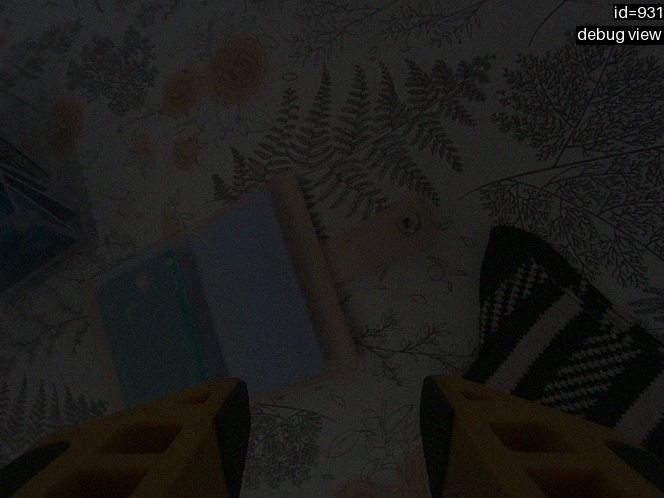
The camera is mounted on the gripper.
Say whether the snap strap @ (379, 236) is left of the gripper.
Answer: No.
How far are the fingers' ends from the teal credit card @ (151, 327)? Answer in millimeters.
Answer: Roughly 170 millimetres.
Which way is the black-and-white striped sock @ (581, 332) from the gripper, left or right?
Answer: Right, as far as I can tell.
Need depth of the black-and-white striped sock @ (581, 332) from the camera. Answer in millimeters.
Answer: The depth is 150 millimetres.
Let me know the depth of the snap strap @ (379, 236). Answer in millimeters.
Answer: About 192 millimetres.
